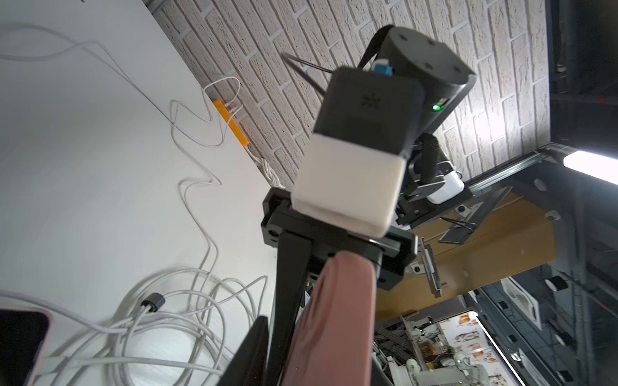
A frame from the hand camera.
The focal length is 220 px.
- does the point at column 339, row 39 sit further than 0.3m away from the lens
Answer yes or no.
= Yes
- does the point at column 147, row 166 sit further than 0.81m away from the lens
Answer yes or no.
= No
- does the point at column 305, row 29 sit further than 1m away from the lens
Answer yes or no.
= No
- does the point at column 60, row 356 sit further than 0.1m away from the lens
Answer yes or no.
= Yes
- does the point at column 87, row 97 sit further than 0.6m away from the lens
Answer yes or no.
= No
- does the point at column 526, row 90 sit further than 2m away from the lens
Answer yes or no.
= No
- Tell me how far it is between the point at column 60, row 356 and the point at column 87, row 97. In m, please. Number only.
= 0.295
